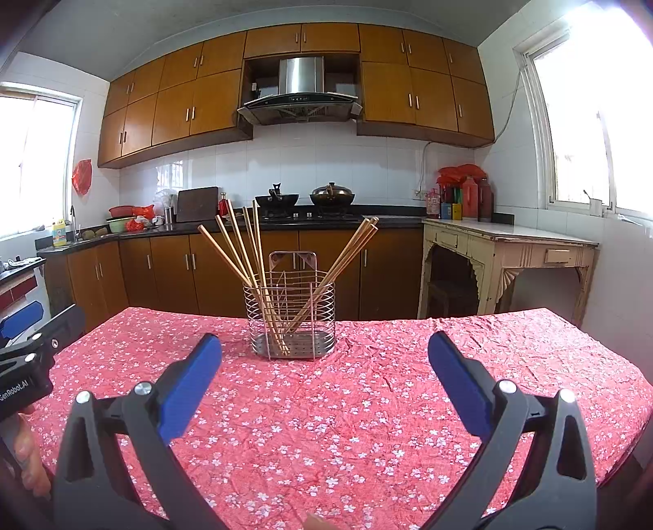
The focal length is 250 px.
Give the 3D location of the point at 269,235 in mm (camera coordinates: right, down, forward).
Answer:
(-328, -179, 1451)

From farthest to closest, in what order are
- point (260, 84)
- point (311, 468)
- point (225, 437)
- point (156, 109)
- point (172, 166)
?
point (172, 166) → point (260, 84) → point (156, 109) → point (225, 437) → point (311, 468)

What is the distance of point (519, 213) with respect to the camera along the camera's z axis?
132.9cm

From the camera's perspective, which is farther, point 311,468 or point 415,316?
point 415,316

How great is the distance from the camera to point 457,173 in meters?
1.690

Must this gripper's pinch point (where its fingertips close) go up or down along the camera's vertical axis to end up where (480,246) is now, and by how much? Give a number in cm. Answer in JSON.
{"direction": "up", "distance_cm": 10.6}

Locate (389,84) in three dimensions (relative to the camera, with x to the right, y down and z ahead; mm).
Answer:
(452, -1279, 1381)

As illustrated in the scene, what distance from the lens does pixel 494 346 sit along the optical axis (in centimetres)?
38.1

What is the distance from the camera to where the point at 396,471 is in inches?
7.01

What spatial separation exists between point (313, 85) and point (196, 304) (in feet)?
5.774

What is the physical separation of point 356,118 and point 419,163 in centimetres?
63.0

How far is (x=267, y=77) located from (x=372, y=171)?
124.2 centimetres

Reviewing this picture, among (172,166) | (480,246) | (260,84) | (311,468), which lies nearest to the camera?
(311,468)

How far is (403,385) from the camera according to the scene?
12.33 inches

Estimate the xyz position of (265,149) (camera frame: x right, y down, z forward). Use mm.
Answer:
(-490, -948, 1835)

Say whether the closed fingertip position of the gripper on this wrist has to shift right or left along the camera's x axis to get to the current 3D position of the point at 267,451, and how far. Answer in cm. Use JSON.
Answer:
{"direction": "left", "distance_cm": 6.3}

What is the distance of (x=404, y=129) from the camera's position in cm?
158.3

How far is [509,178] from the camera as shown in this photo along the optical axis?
1380 millimetres

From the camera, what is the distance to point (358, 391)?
30.8 centimetres

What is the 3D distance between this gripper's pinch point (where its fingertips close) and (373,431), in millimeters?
192

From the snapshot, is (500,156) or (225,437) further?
(500,156)

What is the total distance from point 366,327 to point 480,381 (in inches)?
16.89

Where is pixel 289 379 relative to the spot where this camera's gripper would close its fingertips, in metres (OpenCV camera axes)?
(-0.052, 0.127, 0.204)

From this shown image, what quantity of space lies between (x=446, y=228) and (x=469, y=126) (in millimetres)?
1081

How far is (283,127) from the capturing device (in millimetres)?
1796

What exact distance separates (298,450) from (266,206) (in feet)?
5.131

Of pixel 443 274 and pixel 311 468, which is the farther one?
pixel 443 274
